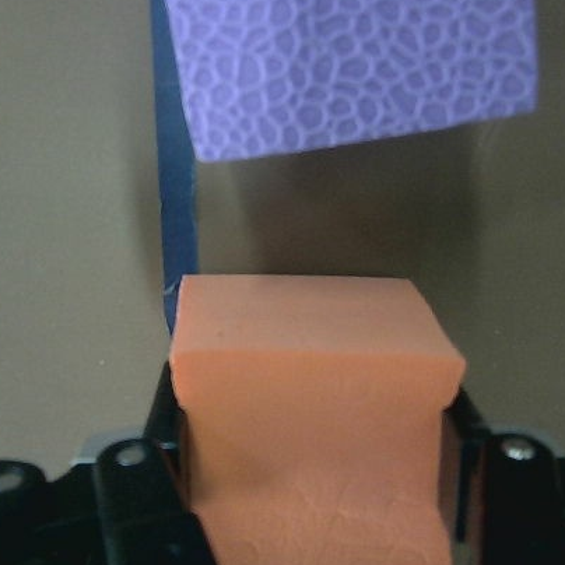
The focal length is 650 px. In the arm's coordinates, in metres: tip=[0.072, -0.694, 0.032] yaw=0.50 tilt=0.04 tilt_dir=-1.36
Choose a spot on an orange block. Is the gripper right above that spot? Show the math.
Orange block: pixel (318, 382)
Where the gripper would land: (306, 392)
Gap right in the image ≈ 0.001 m
Gap up in the image ≈ 0.014 m
Image right, in the arm's axes = (cos(yaw), sin(yaw)) = (cos(0.50), sin(0.50)) = (0.878, 0.479)
Image up, in the arm's axes = (-sin(yaw), cos(yaw)) = (-0.479, 0.878)
Move = gap right × image right + gap up × image up = 0.001 × (0.878, 0.479) + 0.014 × (-0.479, 0.878) = (-0.006, 0.013) m
New position = tip + move = (0.072, -0.694) + (-0.006, 0.013) = (0.066, -0.681) m
Length of the move = √((-0.006)² + 0.013²) = 0.014 m
Lined up (within 0.02 m)? 0.014 < 0.02, so yes
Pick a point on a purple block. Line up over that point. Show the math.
Purple block: pixel (336, 23)
Where the gripper would land: (306, 392)
Gap right in the image ≈ 0.003 m
Gap up in the image ≈ 0.084 m
Image right, in the arm's axes = (cos(yaw), sin(yaw)) = (cos(0.50), sin(0.50)) = (0.878, 0.479)
Image up, in the arm's axes = (-sin(yaw), cos(yaw)) = (-0.479, 0.878)
Move = gap right × image right + gap up × image up = 0.003 × (0.878, 0.479) + 0.084 × (-0.479, 0.878) = (-0.038, 0.075) m
New position = tip + move = (0.072, -0.694) + (-0.038, 0.075) = (0.034, -0.619) m
Length of the move = √((-0.038)² + 0.075²) = 0.084 m
Lined up already (within 0.02 m)? 0.084 ≥ 0.02, so no
